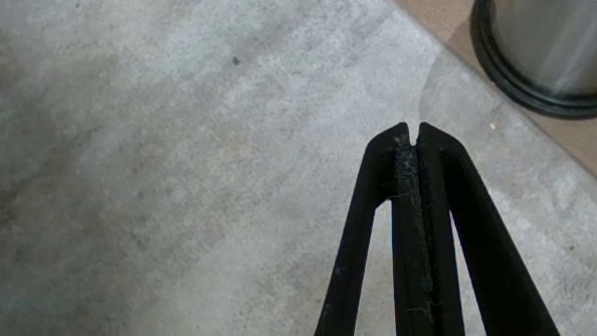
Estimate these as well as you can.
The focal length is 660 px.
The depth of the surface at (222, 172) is 31 in.
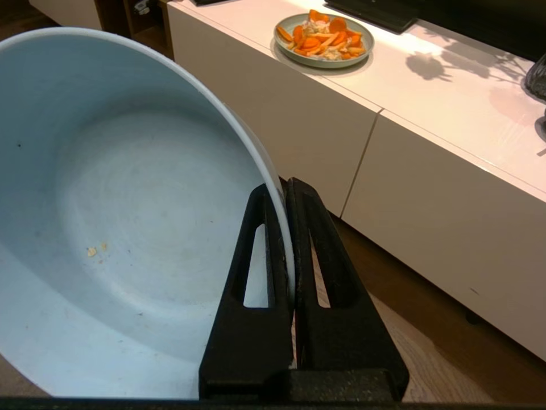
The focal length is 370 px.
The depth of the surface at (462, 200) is 24 in.
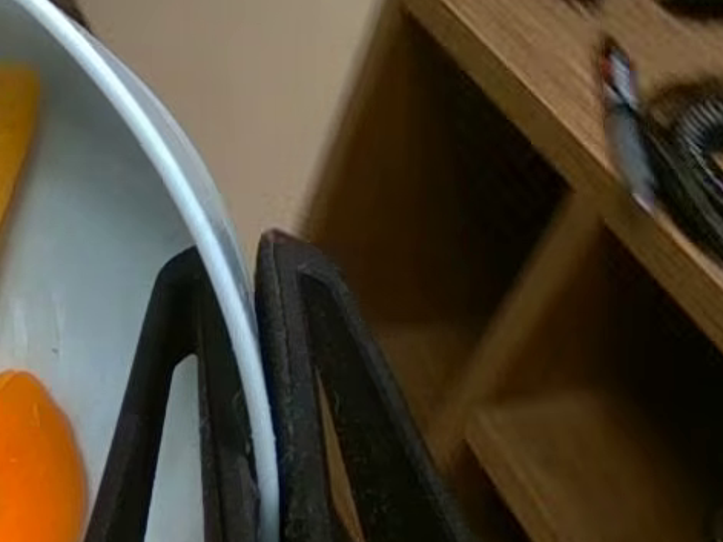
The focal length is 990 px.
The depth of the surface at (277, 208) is 28 in.
